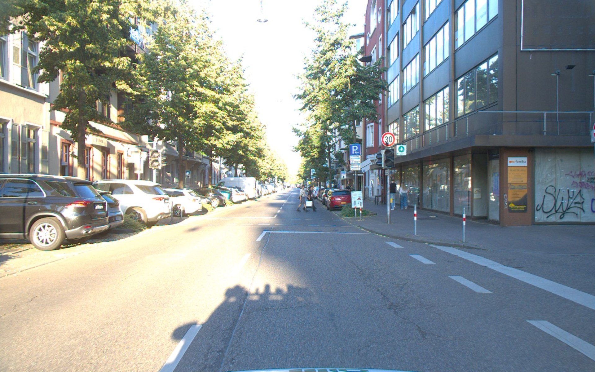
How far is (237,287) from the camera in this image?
24.5ft

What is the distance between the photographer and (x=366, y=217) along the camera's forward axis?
84.0ft

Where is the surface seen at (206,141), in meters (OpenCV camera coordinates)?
(-6.20, -2.55, 32.35)

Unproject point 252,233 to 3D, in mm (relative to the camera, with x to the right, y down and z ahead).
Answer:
(-1648, 1606, 16562)

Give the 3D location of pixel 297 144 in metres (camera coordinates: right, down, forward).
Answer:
(-0.55, -3.95, 54.61)

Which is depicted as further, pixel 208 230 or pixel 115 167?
pixel 115 167

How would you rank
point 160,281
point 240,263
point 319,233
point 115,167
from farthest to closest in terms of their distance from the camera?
point 115,167
point 319,233
point 240,263
point 160,281

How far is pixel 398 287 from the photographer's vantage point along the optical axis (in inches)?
297

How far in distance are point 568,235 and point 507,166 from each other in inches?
147

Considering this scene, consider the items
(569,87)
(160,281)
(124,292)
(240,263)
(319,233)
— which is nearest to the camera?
(124,292)

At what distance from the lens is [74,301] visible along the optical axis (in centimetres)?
667

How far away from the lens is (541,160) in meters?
18.3

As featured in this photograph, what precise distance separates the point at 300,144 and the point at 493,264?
140ft

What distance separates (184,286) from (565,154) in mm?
15735

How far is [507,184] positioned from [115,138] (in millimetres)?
25584

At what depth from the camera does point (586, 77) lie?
18.1 m

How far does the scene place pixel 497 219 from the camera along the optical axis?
61.9 feet

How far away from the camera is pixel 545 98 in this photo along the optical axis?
1808 cm

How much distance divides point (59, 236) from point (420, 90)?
23.2 meters

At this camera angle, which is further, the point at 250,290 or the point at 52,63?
the point at 52,63

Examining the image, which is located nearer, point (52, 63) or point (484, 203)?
point (52, 63)

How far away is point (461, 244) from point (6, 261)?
11151mm

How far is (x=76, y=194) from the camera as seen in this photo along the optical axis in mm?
12394
